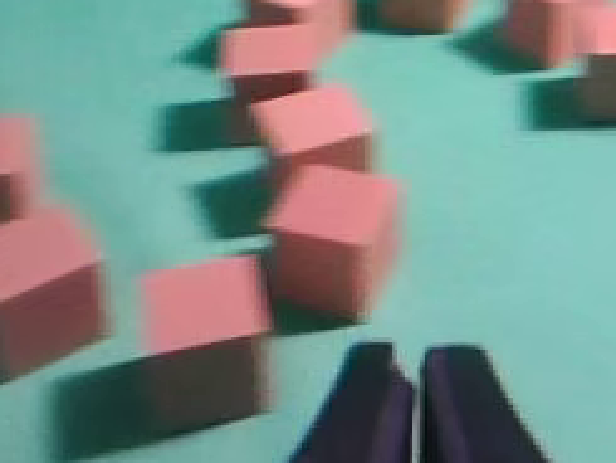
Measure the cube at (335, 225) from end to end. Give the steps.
True size ≈ 4.1 cm
Opposite edges: (308, 308), (353, 172)
Size in the image = sqrt((353 - 308)^2 + (308 - 172)^2) = 143 px
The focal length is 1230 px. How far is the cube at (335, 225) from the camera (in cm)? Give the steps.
Distance = focal length * true size / size in the image = 1230 * 4.1 / 143 = 35.3 cm
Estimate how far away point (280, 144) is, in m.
0.381
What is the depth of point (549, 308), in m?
0.356
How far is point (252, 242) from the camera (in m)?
0.384
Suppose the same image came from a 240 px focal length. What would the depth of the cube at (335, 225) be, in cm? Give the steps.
Distance = focal length * true size / size in the image = 240 * 4.1 / 143 = 6.9 cm
